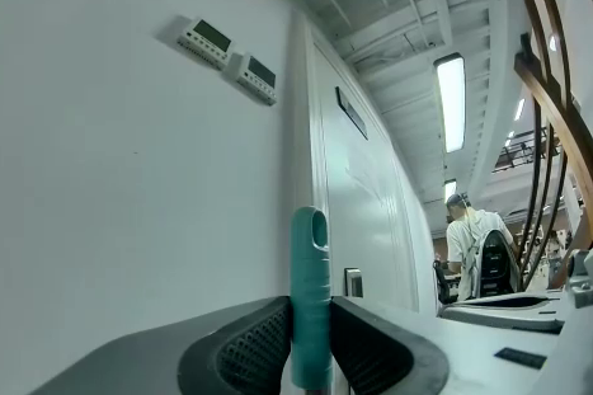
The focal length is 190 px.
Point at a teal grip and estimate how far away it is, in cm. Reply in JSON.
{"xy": [310, 227], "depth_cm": 9.7}
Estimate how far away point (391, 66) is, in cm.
106.1
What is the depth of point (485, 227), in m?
1.054
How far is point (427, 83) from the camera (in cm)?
143.7
